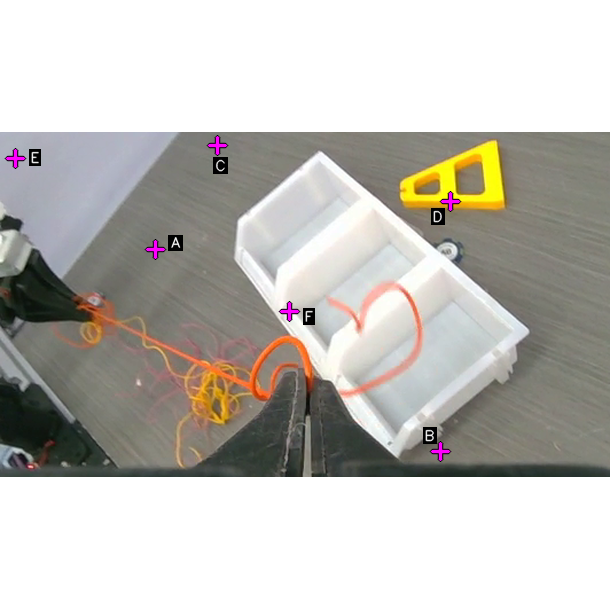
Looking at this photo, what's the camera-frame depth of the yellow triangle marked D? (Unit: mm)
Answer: Its depth is about 611 mm.
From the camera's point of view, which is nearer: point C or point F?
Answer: point F
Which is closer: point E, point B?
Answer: Closer: point B
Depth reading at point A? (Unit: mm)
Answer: It's roughly 832 mm from the lens.
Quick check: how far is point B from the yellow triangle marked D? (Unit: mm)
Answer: 303 mm or so.
